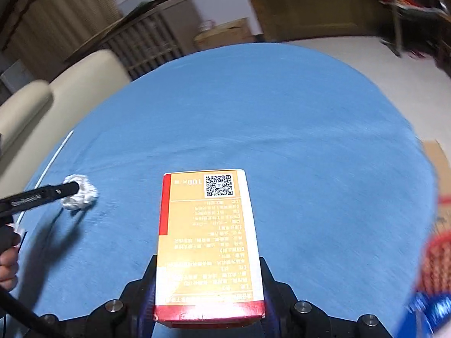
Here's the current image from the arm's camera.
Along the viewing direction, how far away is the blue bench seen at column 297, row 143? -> Depth: 19.8 centimetres.
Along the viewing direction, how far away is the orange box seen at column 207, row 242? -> Depth: 10.9 centimetres.
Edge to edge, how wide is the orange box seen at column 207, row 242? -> 4.7 centimetres wide.
